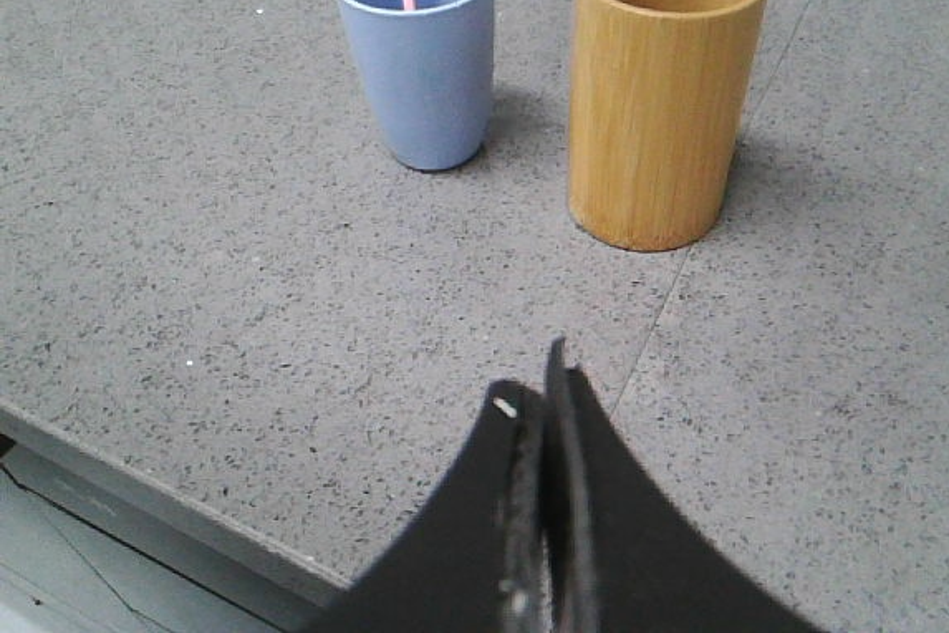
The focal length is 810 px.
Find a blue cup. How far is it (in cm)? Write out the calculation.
Position in the image: (424, 60)
Edges: (353, 53), (492, 53)
Size in the image = 492 - 353 = 139 px
Physical size: about 6.8 cm
Depth = focal length * physical size / size in the image = 810 * 6.8 / 139 = 39.6 cm
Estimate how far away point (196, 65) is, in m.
0.53
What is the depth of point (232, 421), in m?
0.34
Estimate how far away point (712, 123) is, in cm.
35.4
